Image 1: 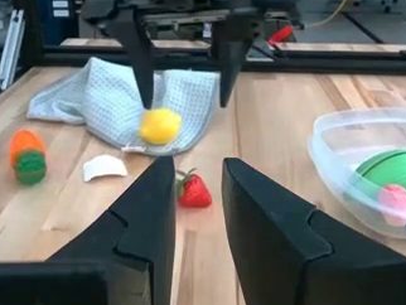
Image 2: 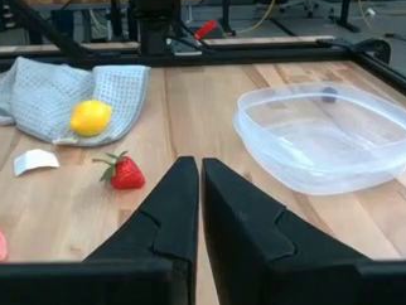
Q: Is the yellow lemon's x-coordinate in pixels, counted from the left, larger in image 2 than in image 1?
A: no
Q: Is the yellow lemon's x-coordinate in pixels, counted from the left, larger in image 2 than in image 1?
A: no
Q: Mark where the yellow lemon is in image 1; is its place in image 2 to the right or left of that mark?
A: left
